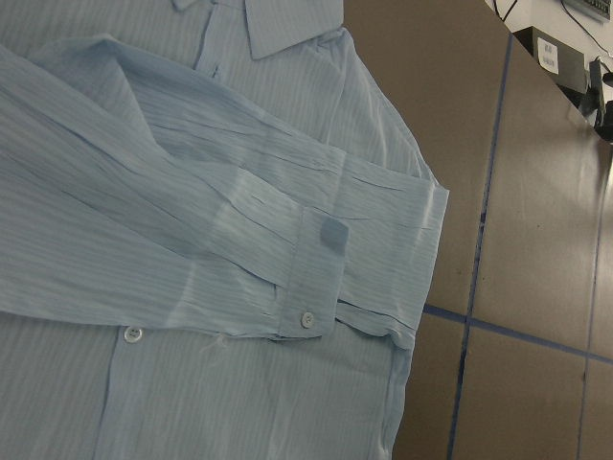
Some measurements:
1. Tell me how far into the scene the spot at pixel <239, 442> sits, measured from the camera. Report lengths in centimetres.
approximately 33.6 centimetres
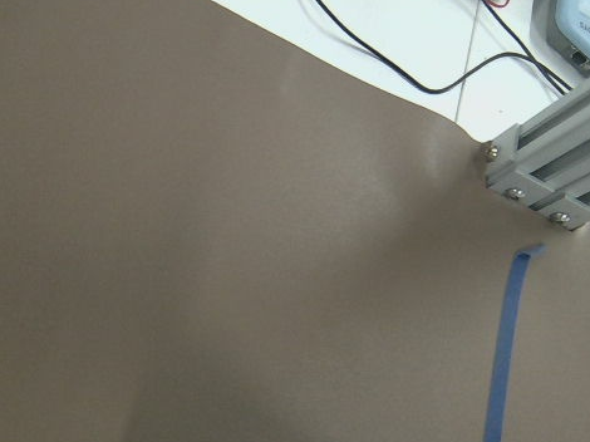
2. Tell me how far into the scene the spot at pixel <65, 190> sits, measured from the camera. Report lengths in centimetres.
approximately 24.4 centimetres
